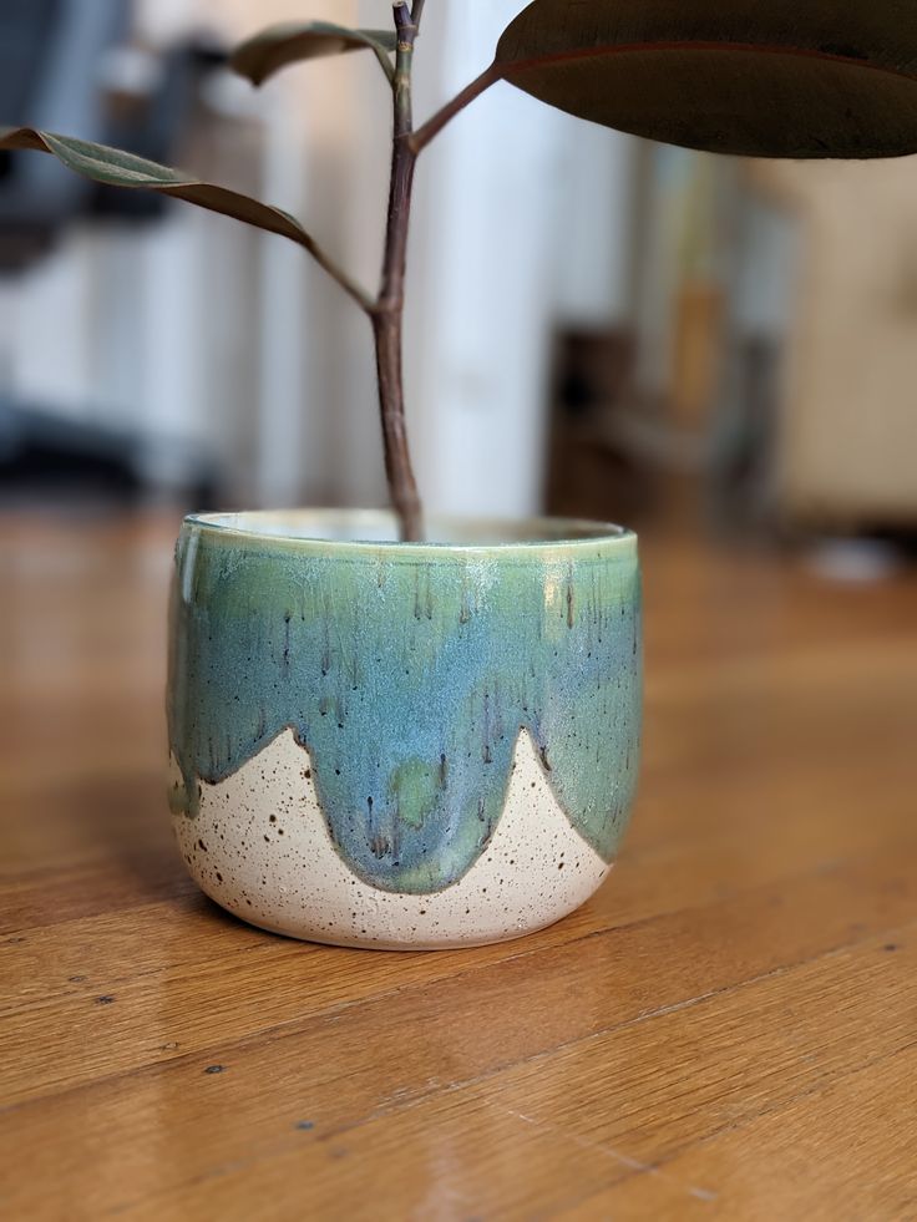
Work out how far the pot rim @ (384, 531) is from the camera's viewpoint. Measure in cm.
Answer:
~77.6 centimetres
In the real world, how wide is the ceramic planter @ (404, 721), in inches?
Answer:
~5.5 inches
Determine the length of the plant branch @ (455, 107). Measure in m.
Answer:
~0.037 metres
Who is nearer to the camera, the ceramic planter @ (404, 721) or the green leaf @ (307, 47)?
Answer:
the ceramic planter
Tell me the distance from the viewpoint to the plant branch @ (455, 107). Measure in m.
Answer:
~0.670 metres
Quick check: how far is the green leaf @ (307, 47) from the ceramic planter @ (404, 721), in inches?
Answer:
~10.0 inches
